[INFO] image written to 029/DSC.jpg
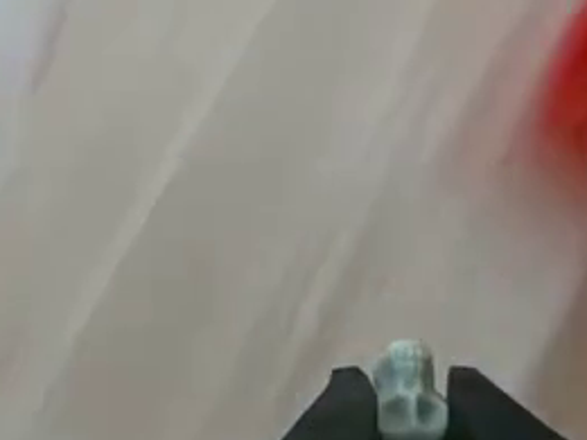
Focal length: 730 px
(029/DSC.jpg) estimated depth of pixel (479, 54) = 25.5 cm
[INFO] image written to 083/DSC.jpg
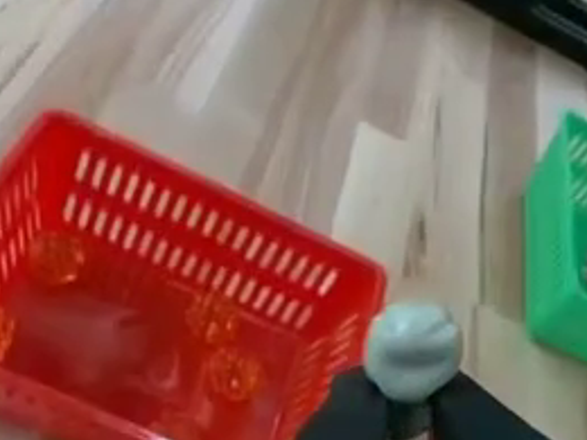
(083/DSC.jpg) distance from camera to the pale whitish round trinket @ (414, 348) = 9.5 cm
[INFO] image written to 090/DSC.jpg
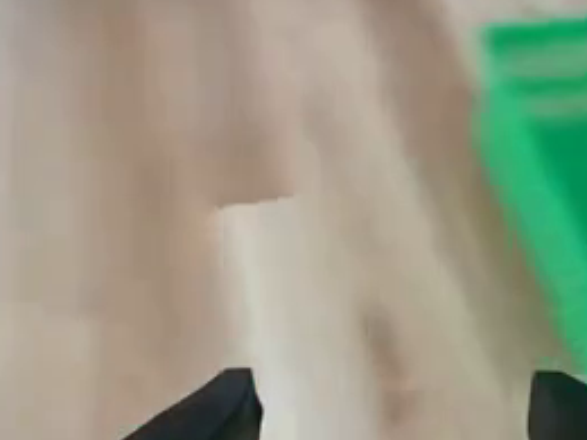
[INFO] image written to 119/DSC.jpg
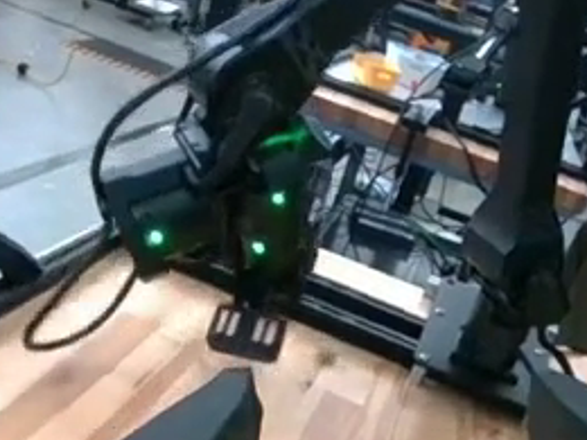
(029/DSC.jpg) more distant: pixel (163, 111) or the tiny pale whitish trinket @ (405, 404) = pixel (163, 111)
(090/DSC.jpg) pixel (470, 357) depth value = 27.1 cm
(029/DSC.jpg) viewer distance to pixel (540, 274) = 24.4 cm
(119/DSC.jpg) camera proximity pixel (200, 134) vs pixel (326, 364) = pixel (200, 134)
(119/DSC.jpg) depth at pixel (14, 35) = 485.9 cm
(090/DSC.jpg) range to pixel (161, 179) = 31.1 cm
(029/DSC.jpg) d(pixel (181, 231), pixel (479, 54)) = 11.8 cm
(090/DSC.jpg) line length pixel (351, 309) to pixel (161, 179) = 9.8 cm
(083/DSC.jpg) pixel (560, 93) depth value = 58.2 cm
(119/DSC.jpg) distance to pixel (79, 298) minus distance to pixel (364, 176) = -222.7 cm
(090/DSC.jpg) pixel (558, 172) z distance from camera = 31.8 cm
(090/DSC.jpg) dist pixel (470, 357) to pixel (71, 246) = 16.1 cm
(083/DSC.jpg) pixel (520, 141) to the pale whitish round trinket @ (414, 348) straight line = 45.5 cm
